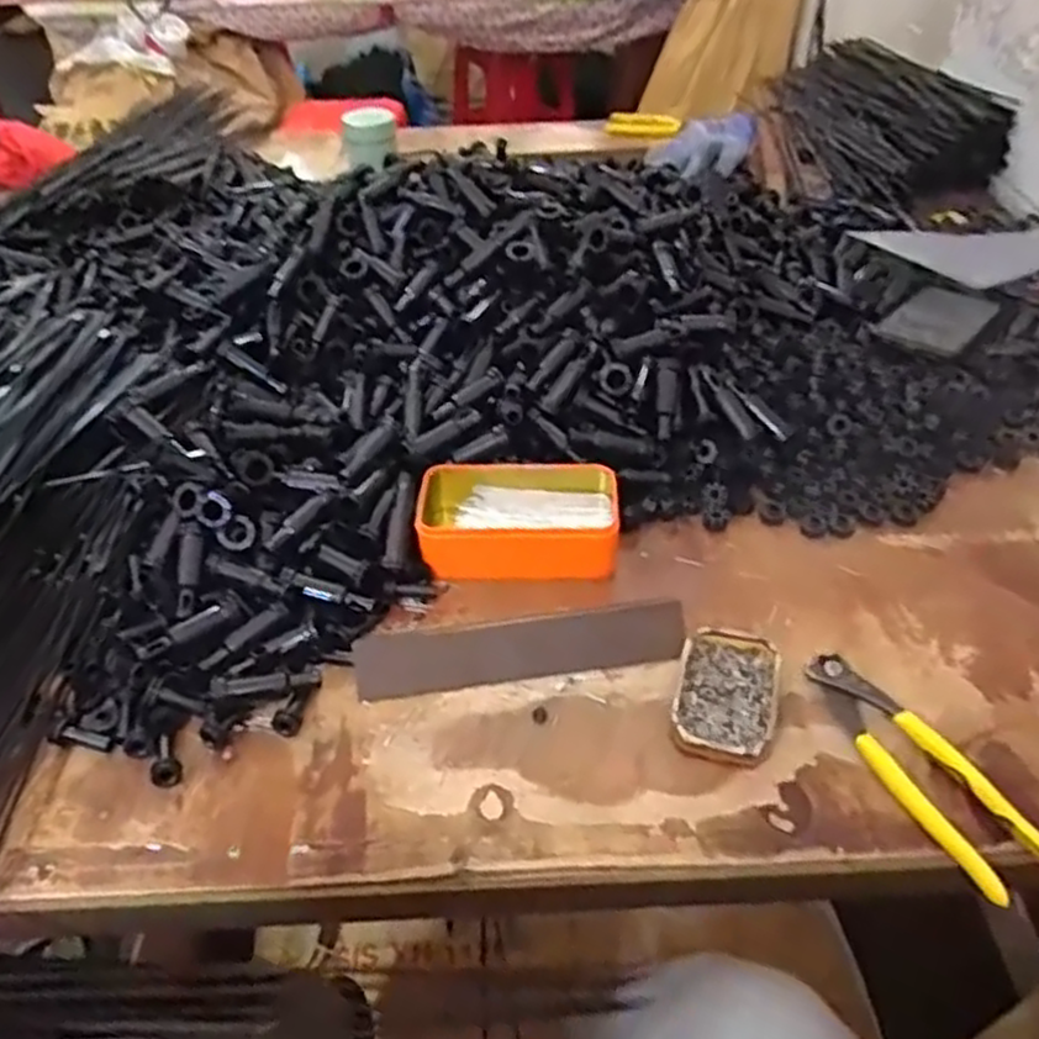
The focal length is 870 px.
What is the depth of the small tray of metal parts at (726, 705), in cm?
54.3
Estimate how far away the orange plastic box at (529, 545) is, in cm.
65.4
